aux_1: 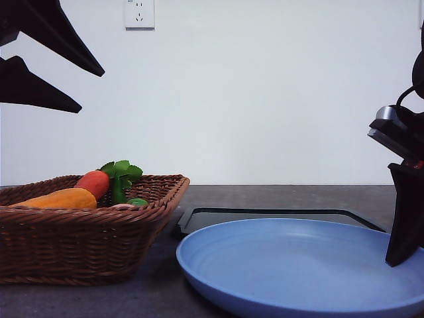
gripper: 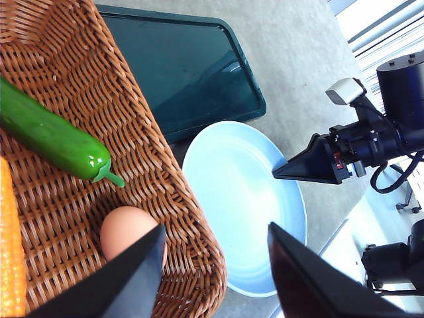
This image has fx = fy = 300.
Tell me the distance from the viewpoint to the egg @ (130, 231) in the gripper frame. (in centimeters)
22.2
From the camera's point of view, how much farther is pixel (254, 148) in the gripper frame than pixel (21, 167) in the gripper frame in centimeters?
19.9
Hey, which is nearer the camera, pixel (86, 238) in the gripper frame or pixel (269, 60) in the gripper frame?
pixel (86, 238) in the gripper frame
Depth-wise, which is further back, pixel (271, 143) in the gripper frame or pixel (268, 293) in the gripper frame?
pixel (271, 143) in the gripper frame
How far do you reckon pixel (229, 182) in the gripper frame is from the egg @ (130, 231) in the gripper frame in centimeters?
17.1
